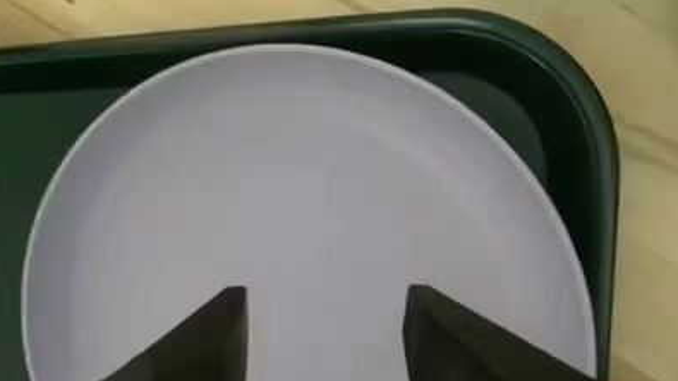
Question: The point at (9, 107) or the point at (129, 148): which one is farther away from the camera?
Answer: The point at (9, 107)

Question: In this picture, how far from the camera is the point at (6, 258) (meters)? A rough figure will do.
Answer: 0.30 metres

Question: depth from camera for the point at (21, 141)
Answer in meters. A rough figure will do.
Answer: 0.30 metres

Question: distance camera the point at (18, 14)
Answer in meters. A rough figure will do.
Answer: 0.30 metres

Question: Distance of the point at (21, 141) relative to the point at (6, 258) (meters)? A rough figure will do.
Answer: 0.07 metres

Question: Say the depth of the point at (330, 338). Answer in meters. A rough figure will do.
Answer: 0.26 metres

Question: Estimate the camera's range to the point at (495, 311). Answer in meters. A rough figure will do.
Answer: 0.24 metres

